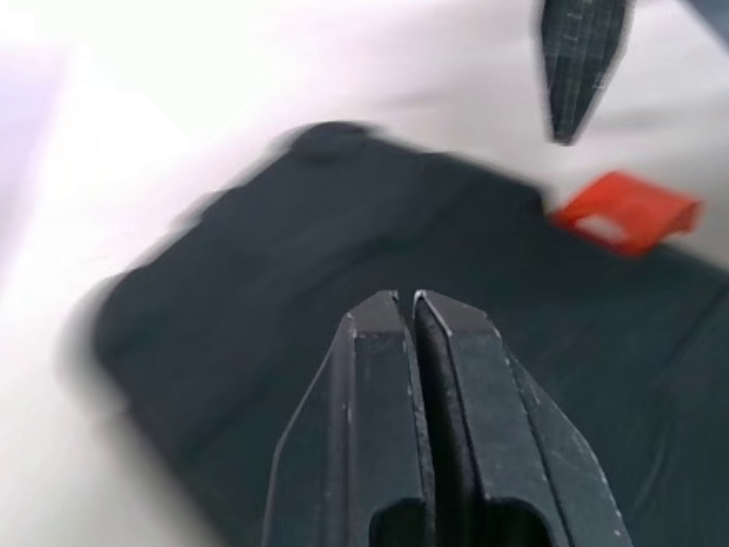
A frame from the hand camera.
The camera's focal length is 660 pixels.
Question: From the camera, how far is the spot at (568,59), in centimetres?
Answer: around 22.7 cm

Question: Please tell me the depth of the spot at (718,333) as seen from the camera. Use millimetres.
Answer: around 189 mm

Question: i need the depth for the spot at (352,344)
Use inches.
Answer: around 3.0 in

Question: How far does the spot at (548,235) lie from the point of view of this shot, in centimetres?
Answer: around 23.4 cm

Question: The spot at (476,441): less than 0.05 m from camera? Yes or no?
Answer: no

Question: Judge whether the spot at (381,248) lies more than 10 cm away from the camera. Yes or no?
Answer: yes

